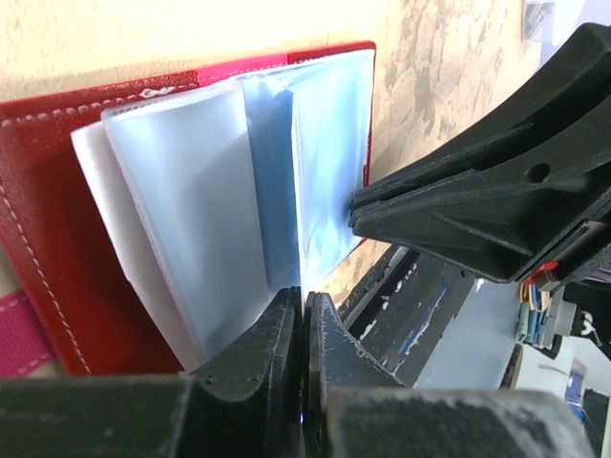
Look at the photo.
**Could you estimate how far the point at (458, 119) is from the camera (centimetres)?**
32.9 cm or so.

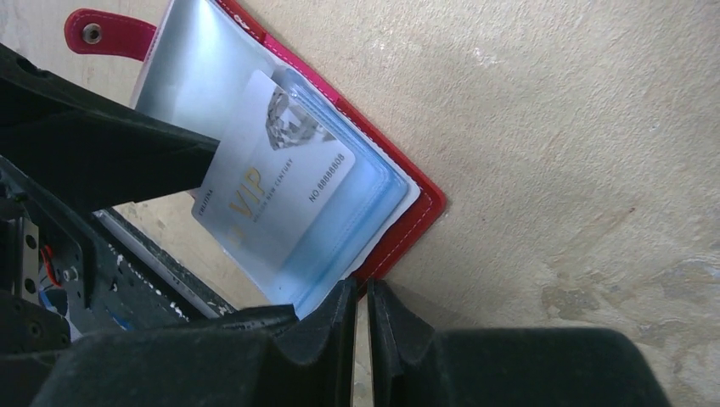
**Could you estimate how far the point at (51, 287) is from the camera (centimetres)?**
34.8 cm or so.

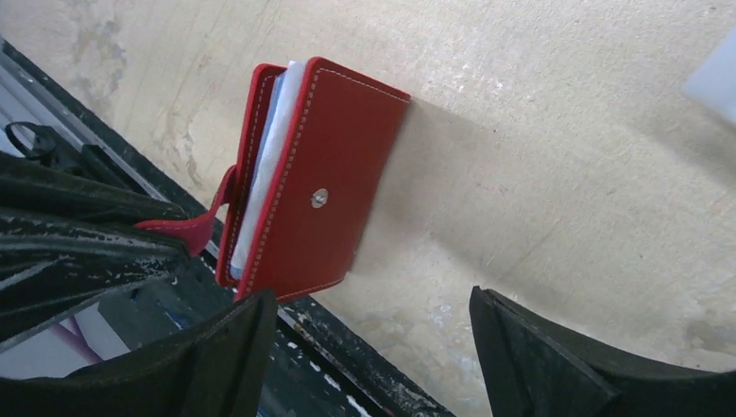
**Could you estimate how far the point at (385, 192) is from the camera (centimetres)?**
21.7 cm or so.

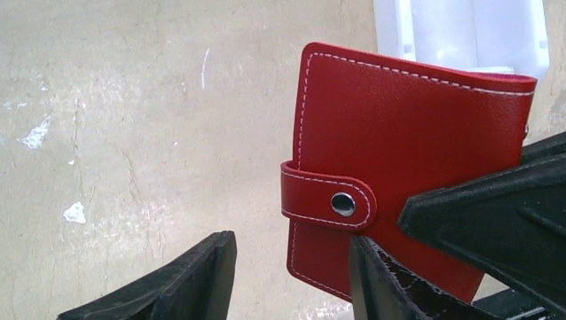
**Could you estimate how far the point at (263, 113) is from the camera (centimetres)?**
34.0 cm or so.

